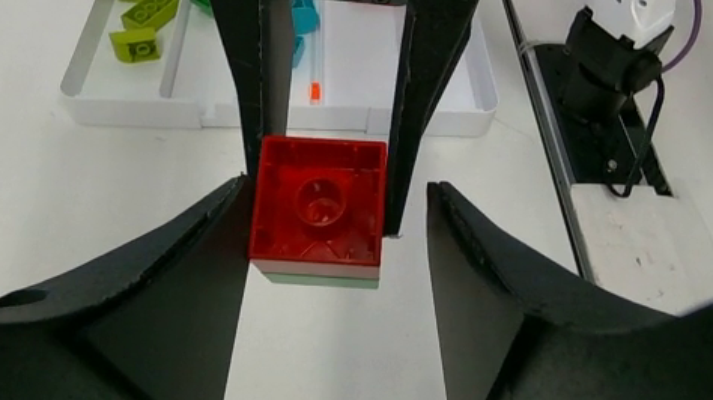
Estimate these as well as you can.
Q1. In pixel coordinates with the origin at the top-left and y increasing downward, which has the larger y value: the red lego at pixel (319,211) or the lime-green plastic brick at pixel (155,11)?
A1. the red lego

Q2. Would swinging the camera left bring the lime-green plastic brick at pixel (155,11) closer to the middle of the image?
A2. yes

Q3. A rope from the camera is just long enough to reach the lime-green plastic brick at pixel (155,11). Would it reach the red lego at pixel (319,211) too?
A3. yes

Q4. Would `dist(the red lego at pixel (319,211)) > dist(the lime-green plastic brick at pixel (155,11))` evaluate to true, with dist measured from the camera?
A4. no

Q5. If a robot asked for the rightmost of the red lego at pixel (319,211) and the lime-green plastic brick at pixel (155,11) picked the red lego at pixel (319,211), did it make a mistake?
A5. no

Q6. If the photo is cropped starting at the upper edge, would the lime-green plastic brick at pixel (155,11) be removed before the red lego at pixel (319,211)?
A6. yes

